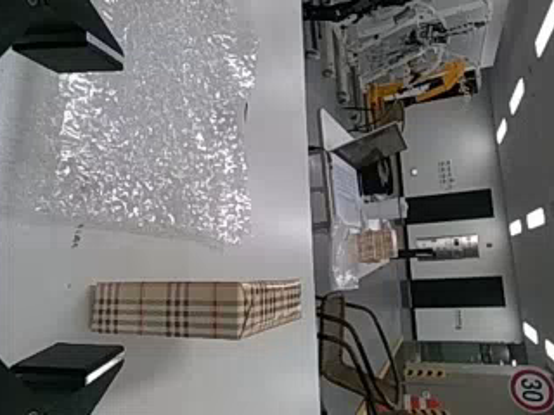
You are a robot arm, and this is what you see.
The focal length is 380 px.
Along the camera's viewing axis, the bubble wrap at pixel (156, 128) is 0.305 metres out.
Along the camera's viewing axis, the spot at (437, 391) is 7.147 metres out.
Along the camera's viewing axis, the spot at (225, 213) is 0.372 metres out.
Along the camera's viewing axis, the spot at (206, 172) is 0.360 metres out.
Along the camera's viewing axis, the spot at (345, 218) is 1.304 metres out.
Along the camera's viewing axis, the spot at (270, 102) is 0.578 metres out.
